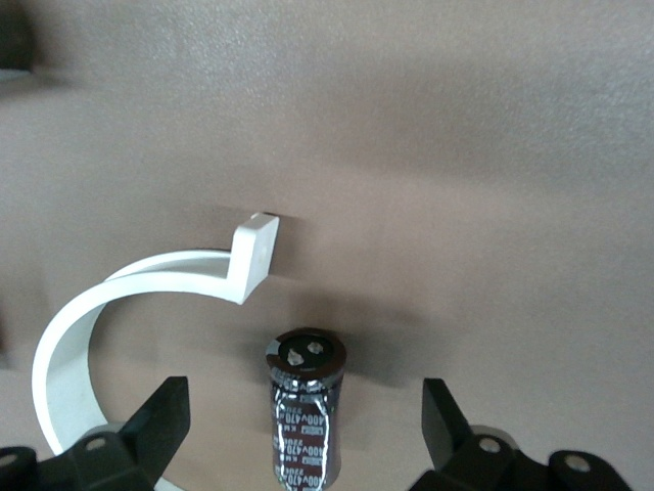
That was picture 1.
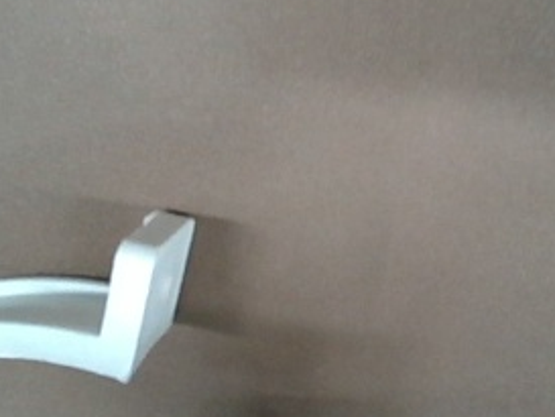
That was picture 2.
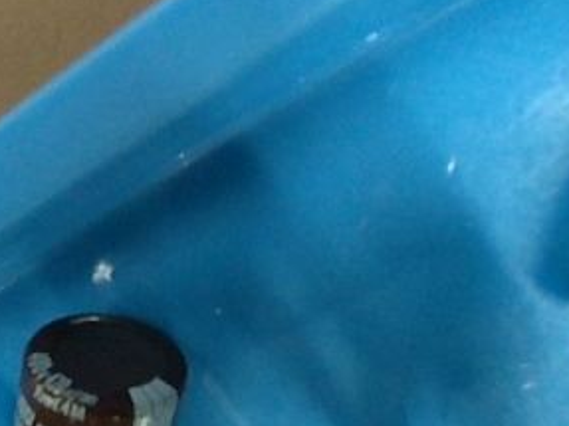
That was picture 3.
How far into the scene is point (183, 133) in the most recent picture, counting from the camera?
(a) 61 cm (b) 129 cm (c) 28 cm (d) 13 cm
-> d
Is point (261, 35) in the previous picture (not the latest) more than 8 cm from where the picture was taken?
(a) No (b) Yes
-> b
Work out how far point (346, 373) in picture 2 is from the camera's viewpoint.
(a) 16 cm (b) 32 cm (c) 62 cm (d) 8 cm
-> a
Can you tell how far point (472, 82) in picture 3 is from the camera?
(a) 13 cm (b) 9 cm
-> a
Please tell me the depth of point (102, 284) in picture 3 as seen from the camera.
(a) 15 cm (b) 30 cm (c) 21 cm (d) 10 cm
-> a
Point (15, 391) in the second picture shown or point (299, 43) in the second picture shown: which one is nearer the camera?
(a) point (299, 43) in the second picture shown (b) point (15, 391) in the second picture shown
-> a
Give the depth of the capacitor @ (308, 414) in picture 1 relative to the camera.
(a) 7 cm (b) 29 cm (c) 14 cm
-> c
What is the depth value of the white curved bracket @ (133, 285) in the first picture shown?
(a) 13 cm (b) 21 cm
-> a
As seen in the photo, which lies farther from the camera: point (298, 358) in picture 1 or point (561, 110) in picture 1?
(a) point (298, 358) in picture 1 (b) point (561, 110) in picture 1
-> a
